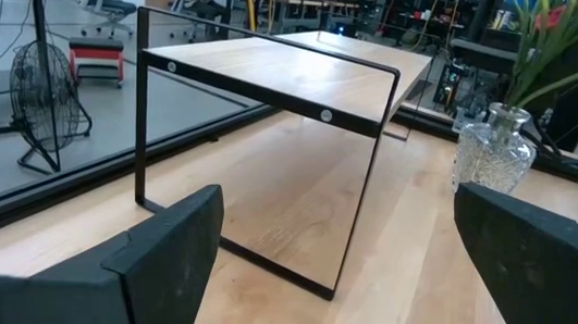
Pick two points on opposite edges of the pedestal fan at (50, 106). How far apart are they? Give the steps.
True span ≈ 32.1 cm
Edges: (13, 110), (80, 103)
Apparent span = √((80 − 13)² + (110 − 103)²) = 67 px
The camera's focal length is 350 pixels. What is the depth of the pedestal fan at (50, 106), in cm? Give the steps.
Distance from the camera = focal length × true span / apparent span = 350 × 32.1 / 67 = 167.7 cm
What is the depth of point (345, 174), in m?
0.455
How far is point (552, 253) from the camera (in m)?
0.069
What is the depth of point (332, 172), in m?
0.452
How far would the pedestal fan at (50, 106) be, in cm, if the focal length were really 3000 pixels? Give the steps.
Distance from the camera = focal length × true span / apparent span = 3000 × 32.1 / 67 = 1437.3 cm
